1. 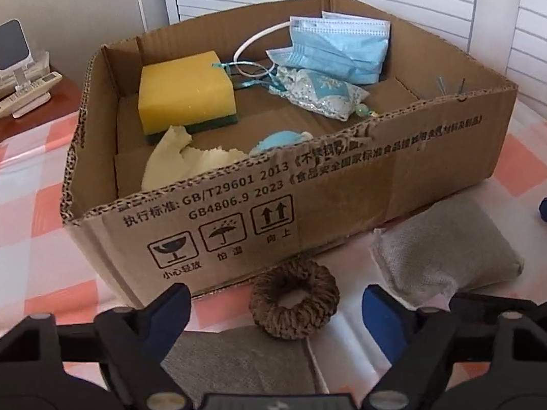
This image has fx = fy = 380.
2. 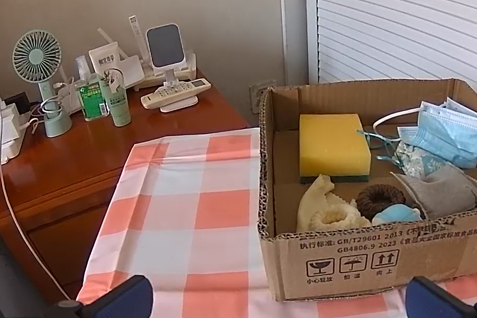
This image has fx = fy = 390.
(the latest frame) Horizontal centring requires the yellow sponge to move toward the left.
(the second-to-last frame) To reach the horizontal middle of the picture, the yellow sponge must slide right.
